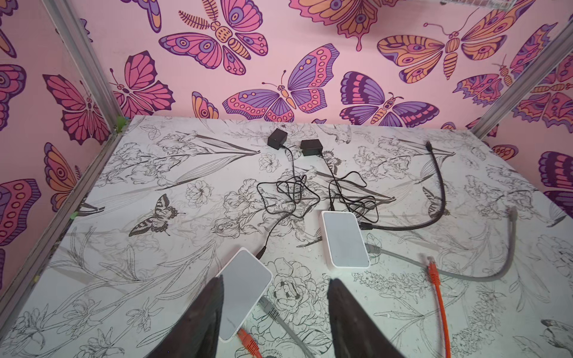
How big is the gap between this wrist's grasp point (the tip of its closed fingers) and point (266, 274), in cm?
23.5

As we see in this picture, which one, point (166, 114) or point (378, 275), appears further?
point (166, 114)

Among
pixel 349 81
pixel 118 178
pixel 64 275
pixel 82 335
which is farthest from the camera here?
pixel 349 81

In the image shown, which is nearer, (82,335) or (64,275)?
(82,335)

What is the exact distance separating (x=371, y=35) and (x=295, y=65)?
0.197 metres

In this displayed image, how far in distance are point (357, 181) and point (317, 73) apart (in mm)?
292

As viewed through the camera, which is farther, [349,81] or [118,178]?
[349,81]

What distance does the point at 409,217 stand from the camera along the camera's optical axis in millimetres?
442

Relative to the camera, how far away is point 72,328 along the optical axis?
260 millimetres

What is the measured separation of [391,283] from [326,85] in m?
0.475

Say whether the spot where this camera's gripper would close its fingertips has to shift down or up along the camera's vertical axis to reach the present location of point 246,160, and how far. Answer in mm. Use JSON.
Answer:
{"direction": "up", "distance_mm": 85}

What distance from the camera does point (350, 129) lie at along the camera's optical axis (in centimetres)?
64.0

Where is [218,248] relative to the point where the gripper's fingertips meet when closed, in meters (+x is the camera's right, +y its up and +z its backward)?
(-0.098, -0.068, -0.254)

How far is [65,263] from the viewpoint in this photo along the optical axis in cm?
30.5

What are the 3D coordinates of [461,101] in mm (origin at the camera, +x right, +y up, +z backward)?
(608, 223, -655)

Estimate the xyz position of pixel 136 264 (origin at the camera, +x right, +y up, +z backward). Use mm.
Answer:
(-218, -132, -317)

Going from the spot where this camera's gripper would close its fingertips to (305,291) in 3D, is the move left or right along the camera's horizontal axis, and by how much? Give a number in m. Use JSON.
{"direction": "right", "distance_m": 0.049}

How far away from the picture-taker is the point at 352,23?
0.479 m

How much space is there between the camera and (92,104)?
0.499 metres

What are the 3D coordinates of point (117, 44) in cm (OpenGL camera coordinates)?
(-35.9, 27.9, -45.9)

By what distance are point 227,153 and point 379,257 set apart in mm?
387

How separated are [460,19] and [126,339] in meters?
0.890

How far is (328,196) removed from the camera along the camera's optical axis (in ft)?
1.488

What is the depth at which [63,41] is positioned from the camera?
416 millimetres

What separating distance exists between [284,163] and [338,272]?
256 mm

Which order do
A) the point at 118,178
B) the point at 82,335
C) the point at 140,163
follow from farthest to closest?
1. the point at 140,163
2. the point at 118,178
3. the point at 82,335

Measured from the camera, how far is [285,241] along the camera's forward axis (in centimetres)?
37.3
